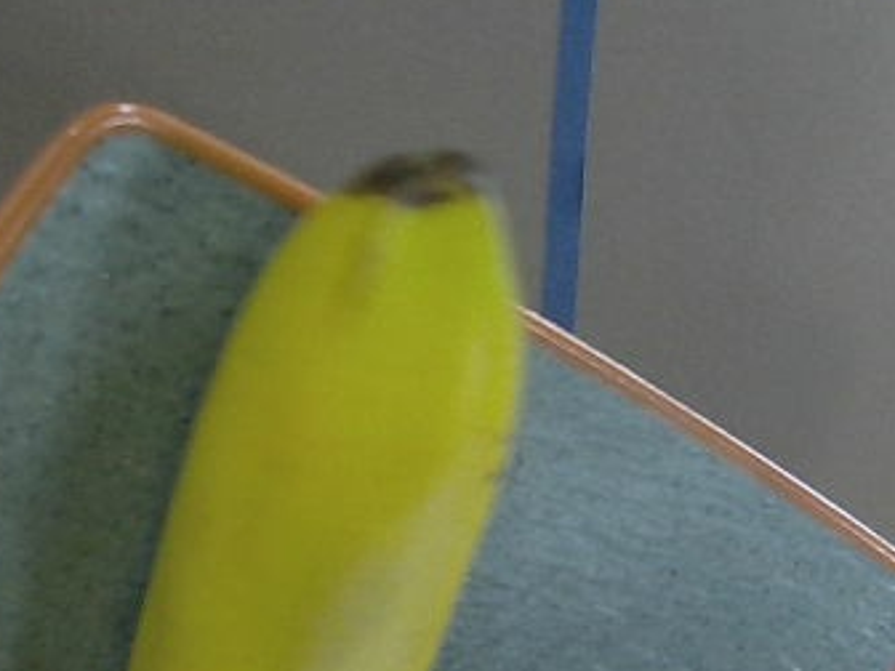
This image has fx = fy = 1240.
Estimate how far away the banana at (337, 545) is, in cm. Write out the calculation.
True size ≈ 4.1 cm
Opposite edges: (173, 495), (463, 585)
Apparent size = sqrt((463 - 173)^2 + (585 - 495)^2) = 304 px
Depth = focal length * true size / apparent size = 1240 * 4.1 / 304 = 16.7 cm
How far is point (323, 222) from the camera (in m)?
0.157
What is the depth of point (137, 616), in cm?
17.7
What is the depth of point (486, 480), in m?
0.161
